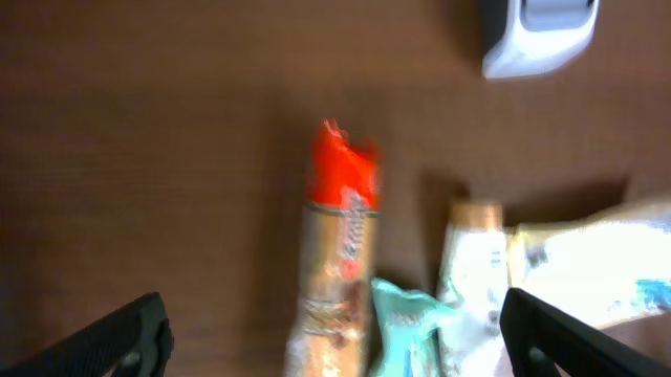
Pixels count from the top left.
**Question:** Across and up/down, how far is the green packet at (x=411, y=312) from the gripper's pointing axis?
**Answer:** right 7.1 cm, down 17.3 cm

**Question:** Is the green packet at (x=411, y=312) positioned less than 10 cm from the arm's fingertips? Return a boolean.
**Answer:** false

